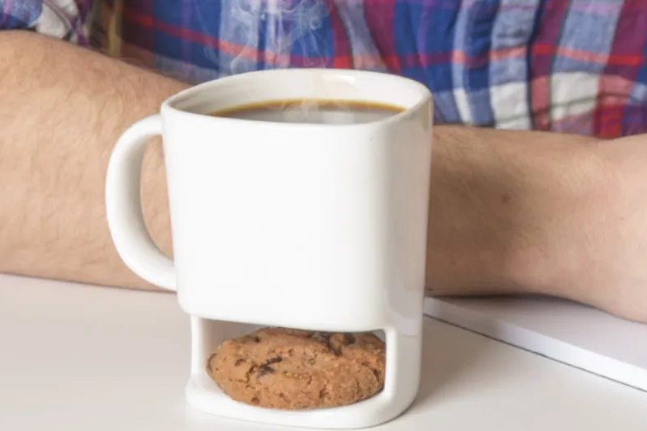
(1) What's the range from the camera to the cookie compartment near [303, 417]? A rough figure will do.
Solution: roughly 62 cm
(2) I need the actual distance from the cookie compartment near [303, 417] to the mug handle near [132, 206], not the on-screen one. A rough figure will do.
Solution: roughly 10 cm
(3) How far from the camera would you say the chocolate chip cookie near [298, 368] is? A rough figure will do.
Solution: roughly 62 cm
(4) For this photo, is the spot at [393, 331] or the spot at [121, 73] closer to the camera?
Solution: the spot at [393, 331]
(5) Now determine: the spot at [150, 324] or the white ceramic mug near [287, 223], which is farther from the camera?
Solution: the spot at [150, 324]
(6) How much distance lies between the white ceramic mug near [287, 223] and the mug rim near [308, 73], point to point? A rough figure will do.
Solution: roughly 8 cm
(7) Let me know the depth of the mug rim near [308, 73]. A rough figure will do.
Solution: roughly 66 cm
